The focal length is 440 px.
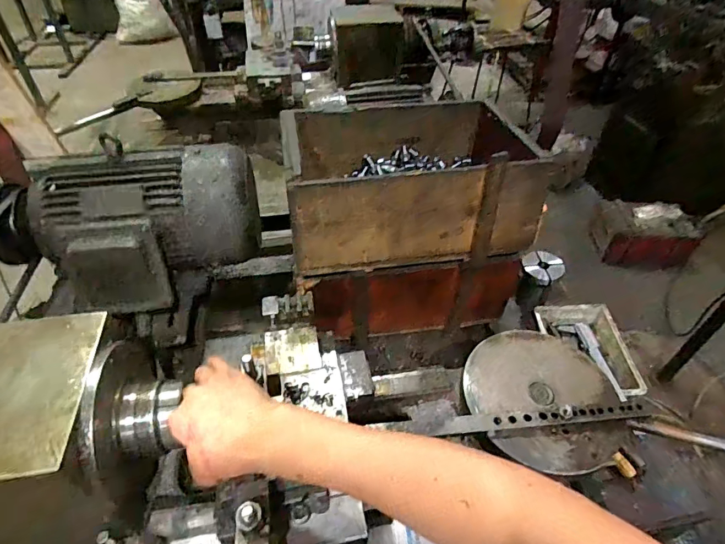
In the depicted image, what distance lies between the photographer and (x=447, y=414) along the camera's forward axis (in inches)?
22.28

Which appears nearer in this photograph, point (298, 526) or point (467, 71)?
point (298, 526)

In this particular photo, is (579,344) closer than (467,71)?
Yes

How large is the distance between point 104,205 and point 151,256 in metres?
0.105

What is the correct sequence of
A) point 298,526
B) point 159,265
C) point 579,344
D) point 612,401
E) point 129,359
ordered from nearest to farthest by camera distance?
point 298,526
point 129,359
point 612,401
point 159,265
point 579,344

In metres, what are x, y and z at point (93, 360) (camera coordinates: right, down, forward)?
(-0.241, 0.079, 0.396)

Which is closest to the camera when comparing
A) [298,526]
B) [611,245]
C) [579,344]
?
[298,526]

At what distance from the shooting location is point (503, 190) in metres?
0.593

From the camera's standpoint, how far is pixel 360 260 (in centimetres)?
62.7

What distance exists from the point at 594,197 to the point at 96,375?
2428 mm

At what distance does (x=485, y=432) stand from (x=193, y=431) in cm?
32.2

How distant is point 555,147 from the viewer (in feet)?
8.379

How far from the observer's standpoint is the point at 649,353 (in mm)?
1616

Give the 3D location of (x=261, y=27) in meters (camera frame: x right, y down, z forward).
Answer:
(-0.584, -1.421, 2.563)

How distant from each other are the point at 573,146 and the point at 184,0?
7.418ft

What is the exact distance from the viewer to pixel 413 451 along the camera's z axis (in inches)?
11.93

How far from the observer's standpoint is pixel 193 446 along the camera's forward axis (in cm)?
35.4

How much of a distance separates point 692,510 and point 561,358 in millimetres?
283

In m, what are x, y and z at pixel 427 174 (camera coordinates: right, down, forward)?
(0.083, -0.124, 0.562)

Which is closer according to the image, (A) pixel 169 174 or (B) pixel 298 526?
(B) pixel 298 526

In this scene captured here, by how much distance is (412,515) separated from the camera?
0.292 meters

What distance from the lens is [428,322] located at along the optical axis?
757 mm

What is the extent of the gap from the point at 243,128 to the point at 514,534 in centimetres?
142.0
